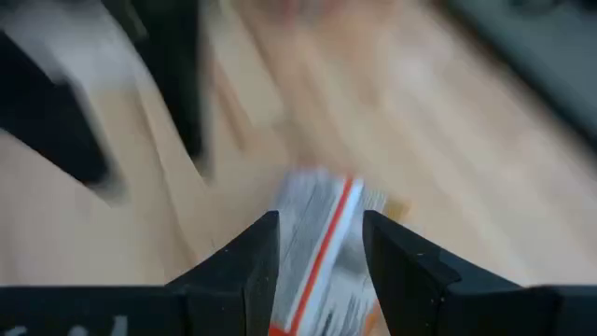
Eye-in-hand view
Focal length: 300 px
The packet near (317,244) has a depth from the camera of 220 millimetres.
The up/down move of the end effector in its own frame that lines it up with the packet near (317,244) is 72 millimetres down.
